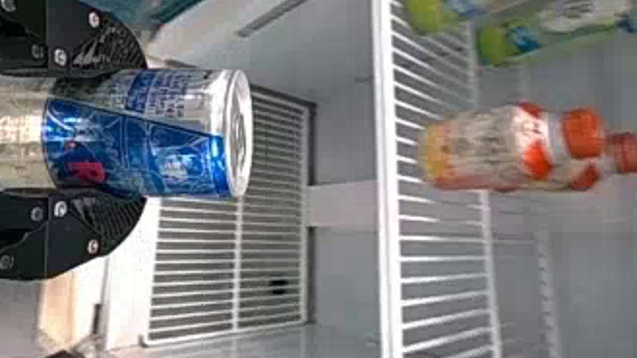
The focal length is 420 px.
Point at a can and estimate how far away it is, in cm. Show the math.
Position in the image: (140, 132)
Opposite edges: (91, 80), (91, 184)
Size in pixels = 184 - 80 = 104 px
Physical size ≈ 4.0 cm
Distance = focal length × physical size / size in pixels = 420 × 4.0 / 104 = 16.2 cm
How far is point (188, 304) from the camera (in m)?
0.697
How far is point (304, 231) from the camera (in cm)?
88.5
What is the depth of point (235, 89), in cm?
17.0
